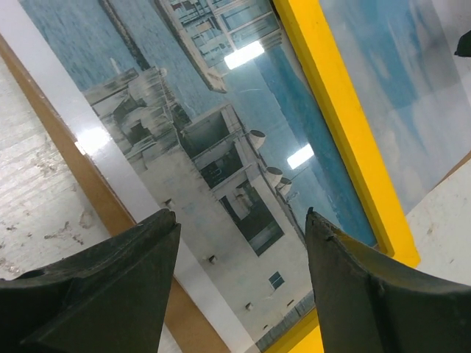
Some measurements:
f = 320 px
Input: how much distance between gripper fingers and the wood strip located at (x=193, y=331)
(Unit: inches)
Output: 3.2 inches
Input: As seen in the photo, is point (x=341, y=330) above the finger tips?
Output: no
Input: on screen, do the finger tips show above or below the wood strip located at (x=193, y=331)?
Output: above
